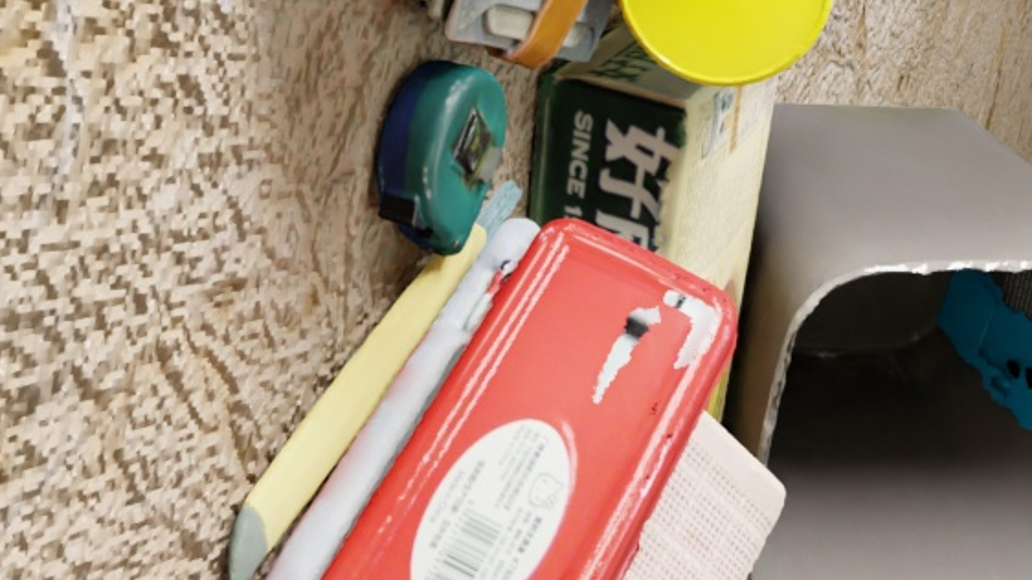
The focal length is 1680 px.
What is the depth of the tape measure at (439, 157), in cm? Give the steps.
Edges: (479, 68), (420, 248)
Physical size ≈ 5.9 cm
Apparent size = sqrt((479 - 420)^2 + (248 - 68)^2) = 189 px
Distance from the camera = focal length * physical size / apparent size = 1680 * 5.9 / 189 = 52.4 cm
